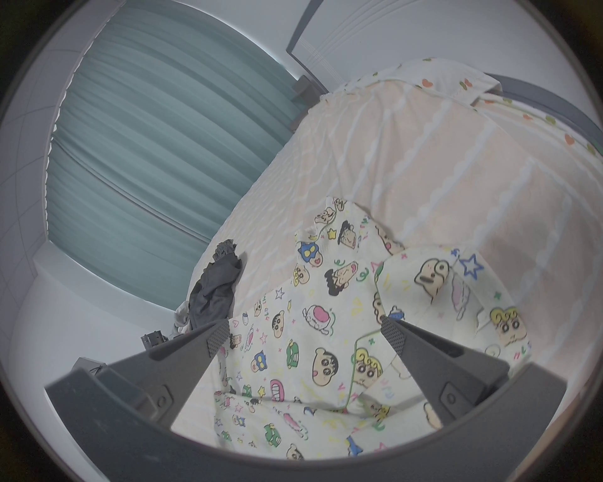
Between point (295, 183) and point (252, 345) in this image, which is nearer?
point (252, 345)

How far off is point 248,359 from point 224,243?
2.034 ft

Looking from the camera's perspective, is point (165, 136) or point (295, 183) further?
point (165, 136)

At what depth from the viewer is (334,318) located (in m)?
0.222

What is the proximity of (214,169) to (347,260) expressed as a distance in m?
1.462

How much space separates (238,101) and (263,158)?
1.770 ft

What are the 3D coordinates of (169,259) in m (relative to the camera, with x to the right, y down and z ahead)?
(-1.546, 0.224, 1.572)

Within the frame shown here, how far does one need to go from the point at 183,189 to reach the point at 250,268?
4.294ft

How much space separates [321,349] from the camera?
20.9cm

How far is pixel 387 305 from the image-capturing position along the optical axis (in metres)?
0.165

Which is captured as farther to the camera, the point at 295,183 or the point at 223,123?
the point at 223,123

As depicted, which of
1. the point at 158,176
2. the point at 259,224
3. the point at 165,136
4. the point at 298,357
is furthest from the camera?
the point at 158,176

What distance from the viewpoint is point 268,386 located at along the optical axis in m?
0.237

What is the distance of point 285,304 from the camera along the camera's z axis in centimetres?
31.4

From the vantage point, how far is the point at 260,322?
1.092ft

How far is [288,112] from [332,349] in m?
1.627

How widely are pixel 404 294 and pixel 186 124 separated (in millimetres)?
1647

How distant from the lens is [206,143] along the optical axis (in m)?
1.111

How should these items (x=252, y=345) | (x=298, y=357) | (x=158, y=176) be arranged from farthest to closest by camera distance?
(x=158, y=176) → (x=252, y=345) → (x=298, y=357)

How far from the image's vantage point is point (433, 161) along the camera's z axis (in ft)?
0.609

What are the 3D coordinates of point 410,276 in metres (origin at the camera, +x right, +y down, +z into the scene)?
(0.117, 0.038, 0.151)

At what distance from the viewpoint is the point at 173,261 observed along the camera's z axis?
1.605 metres

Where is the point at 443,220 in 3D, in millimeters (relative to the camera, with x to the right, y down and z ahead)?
(181, -26, 165)
